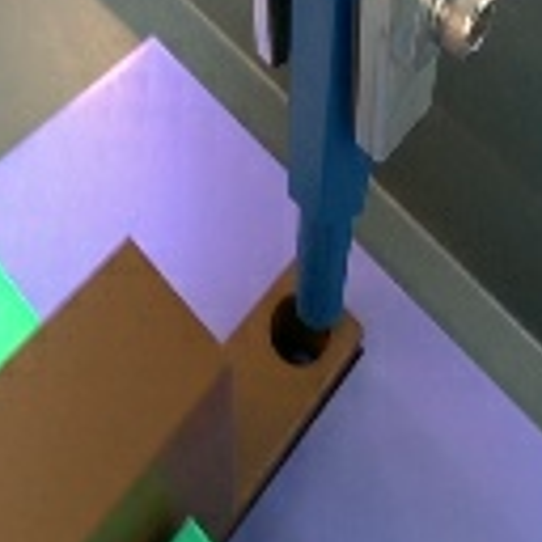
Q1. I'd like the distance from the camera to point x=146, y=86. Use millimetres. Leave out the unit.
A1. 259

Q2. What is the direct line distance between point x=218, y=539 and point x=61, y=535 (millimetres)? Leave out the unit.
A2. 70

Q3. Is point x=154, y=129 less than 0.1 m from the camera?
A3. no

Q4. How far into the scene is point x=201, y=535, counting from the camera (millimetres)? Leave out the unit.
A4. 139

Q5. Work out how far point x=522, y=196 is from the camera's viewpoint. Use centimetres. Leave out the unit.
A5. 26.7

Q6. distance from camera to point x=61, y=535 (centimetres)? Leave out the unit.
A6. 11.2

